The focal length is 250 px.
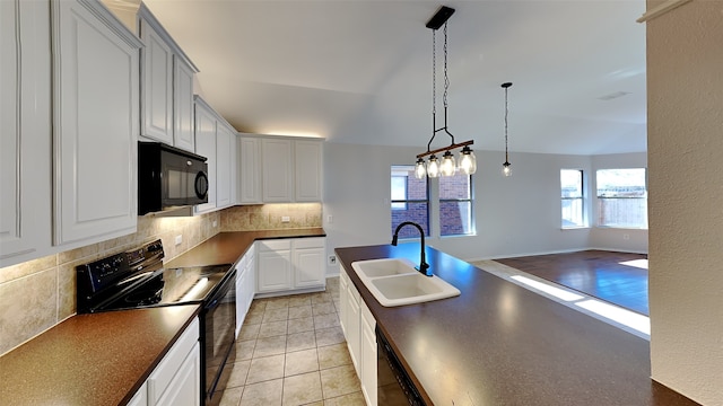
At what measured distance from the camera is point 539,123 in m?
4.81

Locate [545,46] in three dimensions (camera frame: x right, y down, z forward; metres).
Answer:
(1.77, -1.51, 2.42)

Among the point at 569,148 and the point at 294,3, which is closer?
the point at 294,3

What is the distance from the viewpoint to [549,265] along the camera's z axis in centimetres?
506

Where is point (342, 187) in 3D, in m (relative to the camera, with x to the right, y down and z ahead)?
(-0.33, -0.27, 4.51)

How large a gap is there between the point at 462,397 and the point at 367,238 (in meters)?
3.95

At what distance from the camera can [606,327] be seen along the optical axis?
3.69 ft

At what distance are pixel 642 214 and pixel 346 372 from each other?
782cm

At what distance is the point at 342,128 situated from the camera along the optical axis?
4043mm

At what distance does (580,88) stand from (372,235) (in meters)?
3.80

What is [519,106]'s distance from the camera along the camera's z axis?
4.11m

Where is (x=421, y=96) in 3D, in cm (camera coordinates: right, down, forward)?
(85, -150, 353)

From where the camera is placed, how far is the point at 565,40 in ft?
7.59

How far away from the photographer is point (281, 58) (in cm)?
244

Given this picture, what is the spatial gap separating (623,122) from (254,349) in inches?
303

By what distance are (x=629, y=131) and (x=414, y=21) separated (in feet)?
21.5

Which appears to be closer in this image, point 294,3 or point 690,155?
point 690,155

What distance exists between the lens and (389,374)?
3.67 ft

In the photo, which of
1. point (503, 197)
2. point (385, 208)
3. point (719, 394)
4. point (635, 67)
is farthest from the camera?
point (503, 197)

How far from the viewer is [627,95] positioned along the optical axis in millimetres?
3854

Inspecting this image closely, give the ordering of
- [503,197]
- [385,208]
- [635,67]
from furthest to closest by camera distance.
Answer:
[503,197] > [385,208] > [635,67]

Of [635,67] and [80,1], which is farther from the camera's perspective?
[635,67]

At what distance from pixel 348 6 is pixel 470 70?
1689 mm
